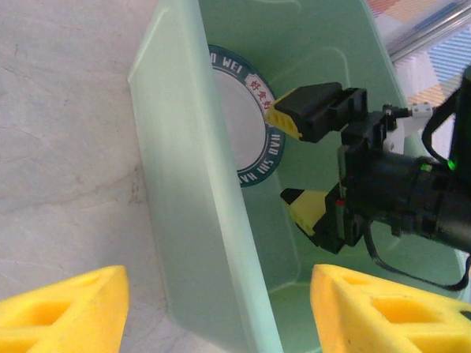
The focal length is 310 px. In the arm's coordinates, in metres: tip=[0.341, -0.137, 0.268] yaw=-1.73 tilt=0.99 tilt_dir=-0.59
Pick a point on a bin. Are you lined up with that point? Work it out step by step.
Bin: at (238, 261)
Going straight down, the gripper lands at: (76, 293)
Gap right in the picture ≈ 0.049 m
Gap up in the picture ≈ 0.014 m
Picture right, in the arm's axes = (cos(yaw), sin(yaw)) = (cos(-1.73), sin(-1.73)) = (-0.159, -0.987)
Picture up, in the arm's axes = (-sin(yaw), cos(yaw)) = (0.987, -0.159)
Move = gap right * picture right + gap up * picture up = 0.049 * (-0.159, -0.987) + 0.014 * (0.987, -0.159) = (0.006, -0.051) m
New position = tip + move = (0.341, -0.137) + (0.006, -0.051) = (0.347, -0.188) m
Distance to move = sqrt(0.006^2 + (-0.051)^2) = 0.051 m
Lined up (within 0.02 m)? 0.051 >= 0.02, so no
